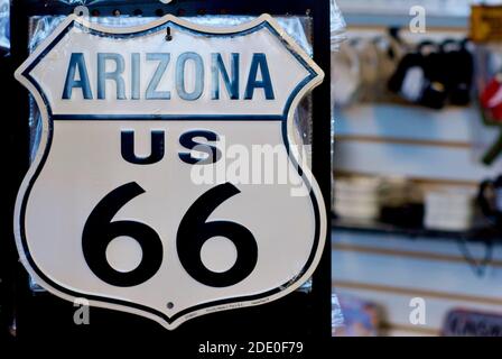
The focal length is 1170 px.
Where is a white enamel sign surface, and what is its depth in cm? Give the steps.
Location: (164, 164)
Edges: (130, 29), (206, 312)
Apparent size = √((206 − 130)² + (312 − 29)²) = 293 px
True size ≈ 27.5 cm
Depth = focal length × true size ÷ apparent size = 1170 × 27.5 ÷ 293 = 109.8 cm
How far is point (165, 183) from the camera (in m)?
1.098
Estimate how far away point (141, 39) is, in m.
1.091
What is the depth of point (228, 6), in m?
1.091
